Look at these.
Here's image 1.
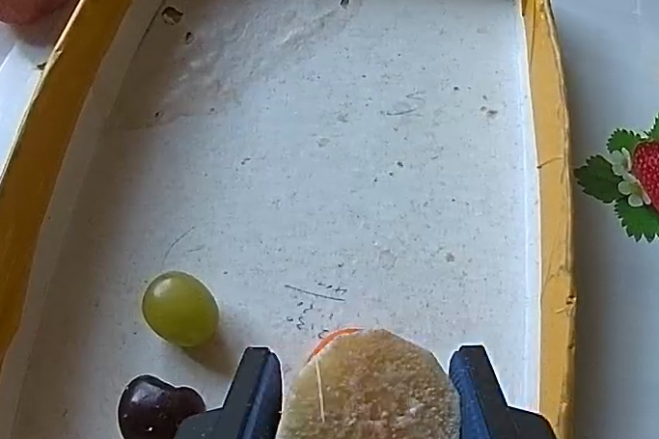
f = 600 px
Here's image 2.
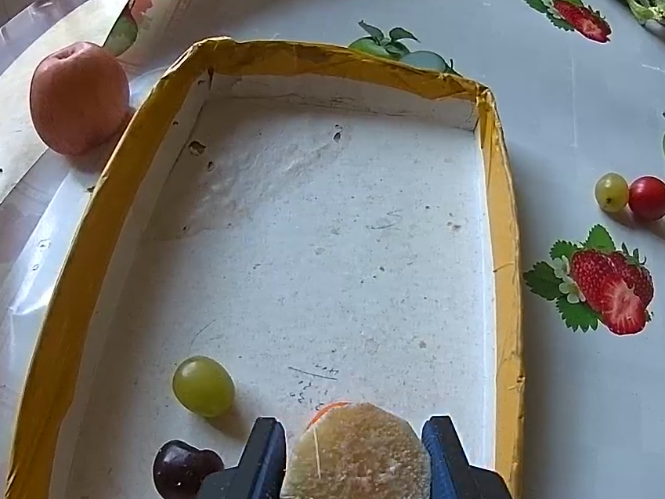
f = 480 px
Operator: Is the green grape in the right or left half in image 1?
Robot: left
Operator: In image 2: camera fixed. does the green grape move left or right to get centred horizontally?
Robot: right
